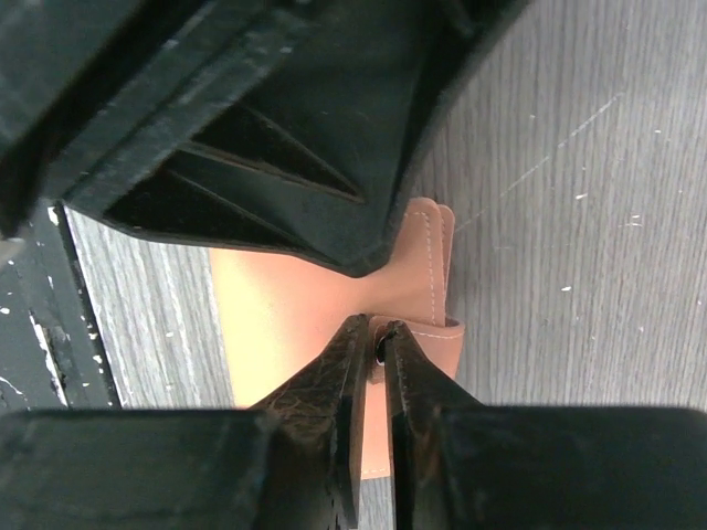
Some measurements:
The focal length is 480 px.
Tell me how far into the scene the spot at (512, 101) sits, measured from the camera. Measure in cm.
roughly 15.0 centimetres
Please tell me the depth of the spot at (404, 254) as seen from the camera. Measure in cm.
roughly 13.9 centimetres
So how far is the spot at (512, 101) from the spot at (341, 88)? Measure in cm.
roughly 9.0 centimetres
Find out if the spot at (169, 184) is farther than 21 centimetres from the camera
no
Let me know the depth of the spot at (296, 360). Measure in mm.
roughly 156 millimetres
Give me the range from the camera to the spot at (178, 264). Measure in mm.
roughly 170 millimetres
